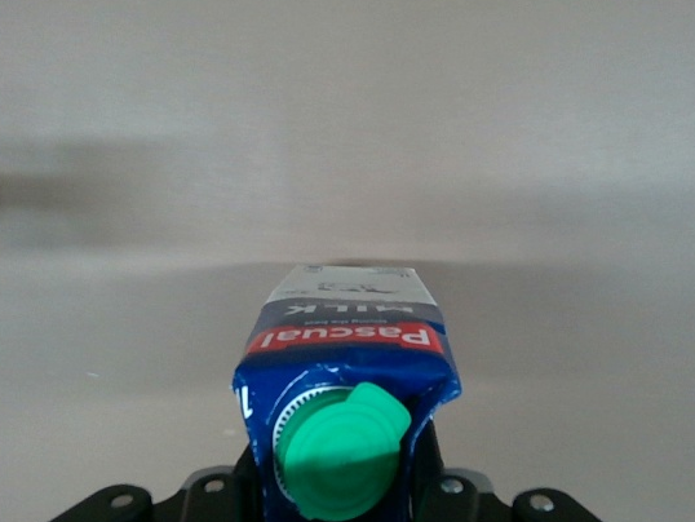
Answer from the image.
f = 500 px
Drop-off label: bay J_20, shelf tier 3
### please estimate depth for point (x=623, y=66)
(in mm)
about 340 millimetres

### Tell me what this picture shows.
A blue Pascual milk carton with a green cap is held between the black jaws of a gripper against a plain grey background.

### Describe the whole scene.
A blue carton with a green cap, a red brand band and a pale section sits between dark gripper fingers at the bottom of the view. Around it is a plain grey surface with soft shadows, and no other objects stand out.

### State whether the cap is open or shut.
Shut

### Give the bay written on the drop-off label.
J_20

